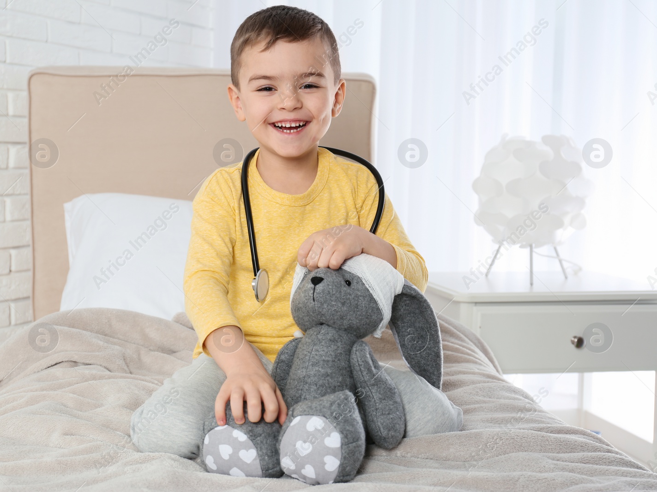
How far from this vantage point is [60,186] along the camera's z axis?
64.6 inches

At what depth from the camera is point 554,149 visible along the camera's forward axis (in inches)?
64.3

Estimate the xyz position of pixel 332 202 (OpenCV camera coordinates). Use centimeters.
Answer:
(1, -8, 105)

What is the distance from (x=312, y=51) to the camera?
93 cm

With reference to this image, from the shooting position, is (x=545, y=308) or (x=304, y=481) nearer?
(x=304, y=481)

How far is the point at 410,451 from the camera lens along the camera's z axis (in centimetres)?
77

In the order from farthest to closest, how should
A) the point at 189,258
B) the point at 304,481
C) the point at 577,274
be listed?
1. the point at 577,274
2. the point at 189,258
3. the point at 304,481

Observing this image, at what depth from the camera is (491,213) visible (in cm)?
167

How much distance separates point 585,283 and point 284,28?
3.82 ft

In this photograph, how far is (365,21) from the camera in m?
2.15

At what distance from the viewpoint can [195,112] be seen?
167 centimetres

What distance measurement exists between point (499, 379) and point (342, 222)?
0.41 metres

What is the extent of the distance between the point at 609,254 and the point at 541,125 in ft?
1.59

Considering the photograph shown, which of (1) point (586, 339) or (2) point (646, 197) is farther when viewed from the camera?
(2) point (646, 197)

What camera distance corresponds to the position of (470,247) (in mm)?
2102

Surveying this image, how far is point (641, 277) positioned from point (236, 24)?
1719 millimetres

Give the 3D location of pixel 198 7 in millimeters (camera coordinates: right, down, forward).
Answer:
(-530, -972, 2417)

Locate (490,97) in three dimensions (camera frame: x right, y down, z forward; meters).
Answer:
(0.55, -0.51, 2.05)

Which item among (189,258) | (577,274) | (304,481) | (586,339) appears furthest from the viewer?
(577,274)

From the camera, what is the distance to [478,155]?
81.6 inches

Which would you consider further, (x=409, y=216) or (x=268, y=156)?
(x=409, y=216)

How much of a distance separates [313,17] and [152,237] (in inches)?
28.8

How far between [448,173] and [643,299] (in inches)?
30.4
